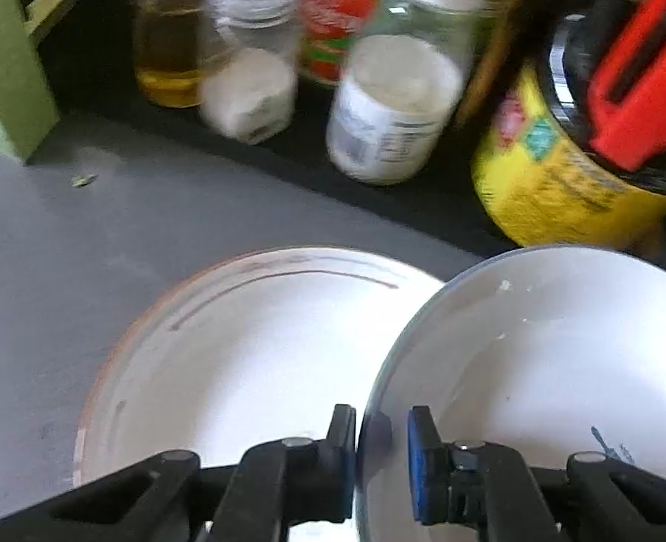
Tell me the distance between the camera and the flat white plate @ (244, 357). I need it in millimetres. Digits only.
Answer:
240
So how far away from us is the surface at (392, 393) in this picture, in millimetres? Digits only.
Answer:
155
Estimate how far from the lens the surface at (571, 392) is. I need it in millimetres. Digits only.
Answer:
185
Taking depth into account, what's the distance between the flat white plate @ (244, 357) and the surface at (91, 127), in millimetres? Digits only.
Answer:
166
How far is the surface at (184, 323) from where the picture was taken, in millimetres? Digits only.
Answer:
229
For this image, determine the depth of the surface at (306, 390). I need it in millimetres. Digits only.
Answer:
241
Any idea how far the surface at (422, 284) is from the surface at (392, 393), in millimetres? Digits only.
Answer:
98
